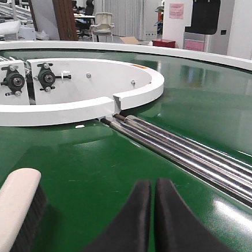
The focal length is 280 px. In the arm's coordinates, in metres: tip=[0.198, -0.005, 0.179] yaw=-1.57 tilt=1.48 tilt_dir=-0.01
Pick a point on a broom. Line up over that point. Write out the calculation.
Broom: at (2, 225)
Going straight down, the gripper lands at: (148, 248)
Offset right in the picture ≈ -0.125 m
Offset up in the picture ≈ 0.099 m
Picture right, in the arm's axes = (cos(yaw), sin(yaw)) = (cos(-1.57), sin(-1.57)) = (0.001, -1.000)
Picture up, in the arm's axes = (-sin(yaw), cos(yaw)) = (1.000, 0.001)
Move = offset right × picture right + offset up × picture up = -0.125 × (0.001, -1.000) + 0.099 × (1.000, 0.001) = (0.099, 0.125) m
Goal = tip + move = (0.198, -0.005) + (0.099, 0.125) = (0.297, 0.120) m
Distance to move = √(0.099² + 0.125²) = 0.159 m
Lined up before moving (within 0.02 m)? 0.159 ≥ 0.02, so no
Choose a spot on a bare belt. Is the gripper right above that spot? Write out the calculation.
Bare belt: at (94, 167)
Going straight down, the gripper lands at: (148, 248)
Offset right in the picture ≈ -0.077 m
Offset up in the picture ≈ 0.290 m
Picture right, in the arm's axes = (cos(yaw), sin(yaw)) = (cos(-1.57), sin(-1.57)) = (0.001, -1.000)
Picture up, in the arm's axes = (-sin(yaw), cos(yaw)) = (1.000, 0.001)
Move = offset right × picture right + offset up × picture up = -0.077 × (0.001, -1.000) + 0.290 × (1.000, 0.001) = (0.290, 0.077) m
Goal = tip + move = (0.198, -0.005) + (0.290, 0.077) = (0.488, 0.072) m
Distance to move = √(0.290² + 0.077²) = 0.300 m
Lined up (within 0.02 m)? 0.300 ≥ 0.02, so no
